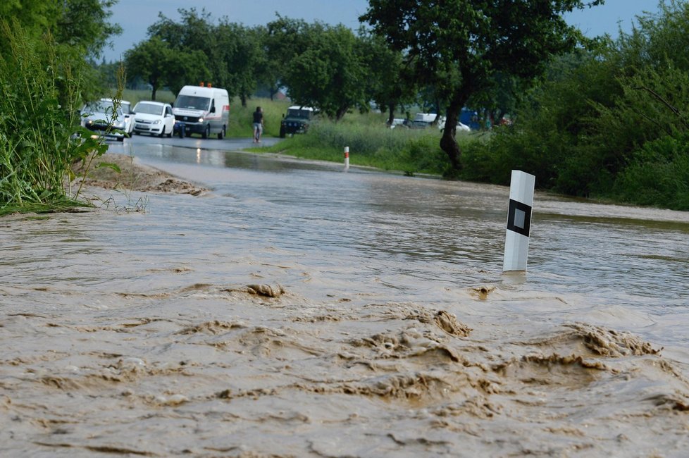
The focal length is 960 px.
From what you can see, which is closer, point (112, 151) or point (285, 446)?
point (285, 446)

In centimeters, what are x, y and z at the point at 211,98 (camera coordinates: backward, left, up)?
(-5419, 748, 733)

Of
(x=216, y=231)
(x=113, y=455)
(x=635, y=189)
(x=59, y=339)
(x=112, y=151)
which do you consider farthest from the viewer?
(x=112, y=151)

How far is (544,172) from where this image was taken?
2695 cm

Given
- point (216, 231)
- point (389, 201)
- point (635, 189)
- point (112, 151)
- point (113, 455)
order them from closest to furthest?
point (113, 455) → point (216, 231) → point (389, 201) → point (635, 189) → point (112, 151)

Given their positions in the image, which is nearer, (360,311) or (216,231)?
(360,311)

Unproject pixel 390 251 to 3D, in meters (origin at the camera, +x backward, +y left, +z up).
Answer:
(-8.87, -0.43, -0.20)

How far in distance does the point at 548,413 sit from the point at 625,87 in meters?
20.4

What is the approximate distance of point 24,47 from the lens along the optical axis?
35.0ft

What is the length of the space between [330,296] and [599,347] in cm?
180

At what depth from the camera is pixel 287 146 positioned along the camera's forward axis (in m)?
43.4

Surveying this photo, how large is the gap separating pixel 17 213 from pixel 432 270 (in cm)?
513

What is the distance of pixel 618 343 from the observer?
15.8 feet

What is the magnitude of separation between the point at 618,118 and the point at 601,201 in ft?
9.77

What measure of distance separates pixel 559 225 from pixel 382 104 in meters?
24.5

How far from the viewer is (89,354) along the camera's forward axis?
4.04 meters

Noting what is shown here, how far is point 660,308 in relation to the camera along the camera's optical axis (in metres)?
6.32

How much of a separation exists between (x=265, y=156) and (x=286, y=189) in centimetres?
1953

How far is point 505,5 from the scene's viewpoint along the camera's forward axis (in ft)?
96.1

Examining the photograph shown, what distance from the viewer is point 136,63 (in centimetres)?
7900

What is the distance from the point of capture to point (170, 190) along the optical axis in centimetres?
1538

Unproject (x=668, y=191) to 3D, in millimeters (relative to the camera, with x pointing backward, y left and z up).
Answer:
(-20688, -6966, 811)

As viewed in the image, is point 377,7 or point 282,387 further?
point 377,7
